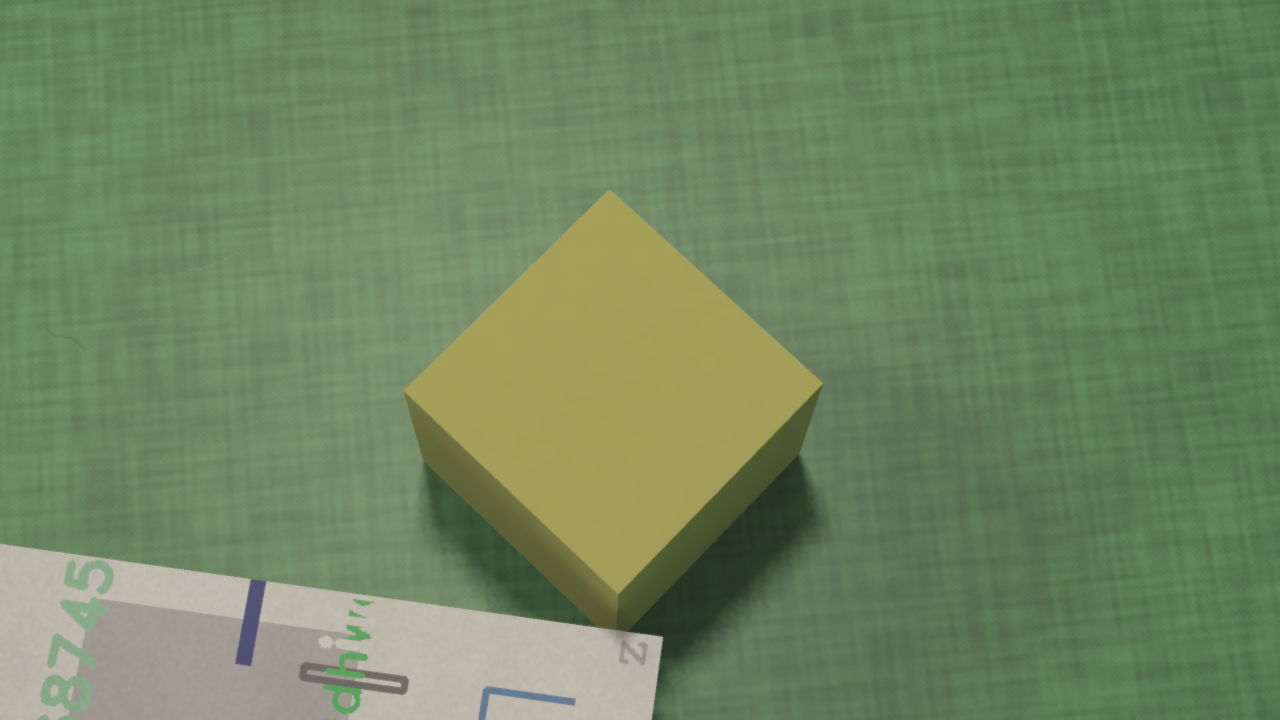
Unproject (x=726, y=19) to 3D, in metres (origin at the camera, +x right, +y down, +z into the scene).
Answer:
(0.015, -0.057, 0.418)

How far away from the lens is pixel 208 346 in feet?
1.32

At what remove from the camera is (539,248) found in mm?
407

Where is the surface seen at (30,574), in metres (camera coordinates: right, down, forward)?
(-0.089, 0.031, 0.363)

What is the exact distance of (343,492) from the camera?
39.5 cm

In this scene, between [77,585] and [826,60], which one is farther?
[826,60]

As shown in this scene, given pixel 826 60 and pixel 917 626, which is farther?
pixel 826 60

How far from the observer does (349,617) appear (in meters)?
0.36

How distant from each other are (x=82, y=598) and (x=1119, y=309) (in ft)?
0.56

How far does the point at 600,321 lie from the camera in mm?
359

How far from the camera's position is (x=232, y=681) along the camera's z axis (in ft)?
1.18

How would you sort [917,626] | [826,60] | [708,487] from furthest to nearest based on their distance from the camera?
1. [826,60]
2. [917,626]
3. [708,487]

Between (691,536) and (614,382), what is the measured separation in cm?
2.7

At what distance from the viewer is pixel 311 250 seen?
0.41m

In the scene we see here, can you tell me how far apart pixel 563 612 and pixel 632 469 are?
1.80 inches

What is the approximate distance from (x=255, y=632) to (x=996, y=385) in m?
0.13

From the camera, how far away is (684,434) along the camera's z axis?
13.96 inches
